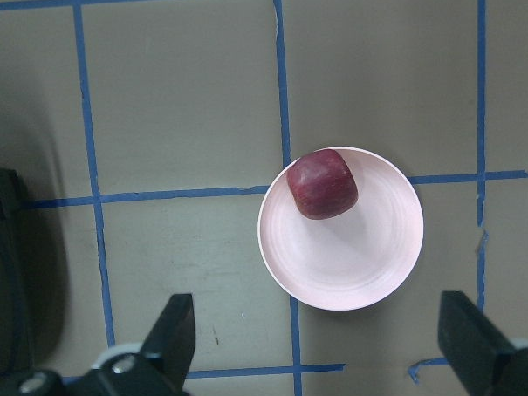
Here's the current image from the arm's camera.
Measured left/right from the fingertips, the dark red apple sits 0.7 inches to the right.
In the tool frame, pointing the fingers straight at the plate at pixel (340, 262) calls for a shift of 1.9 inches to the right and 4.2 inches down.
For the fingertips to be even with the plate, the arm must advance 13.4 inches.
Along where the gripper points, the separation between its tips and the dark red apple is 10.8 inches.
